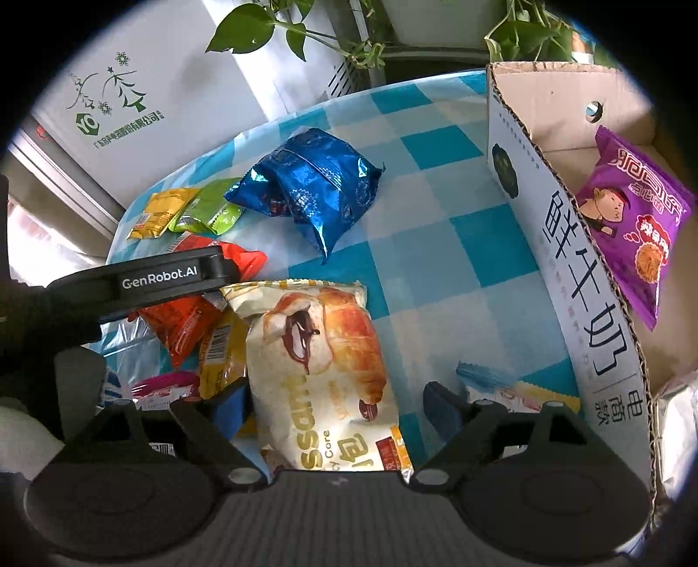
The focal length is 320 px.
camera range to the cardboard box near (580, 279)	11.6 cm.
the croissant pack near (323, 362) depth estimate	11.9 cm.
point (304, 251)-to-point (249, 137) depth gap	11.5 cm.
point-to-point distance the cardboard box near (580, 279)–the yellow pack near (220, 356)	19.3 cm.
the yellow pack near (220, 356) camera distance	18.0 cm.
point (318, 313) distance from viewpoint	13.0 cm.
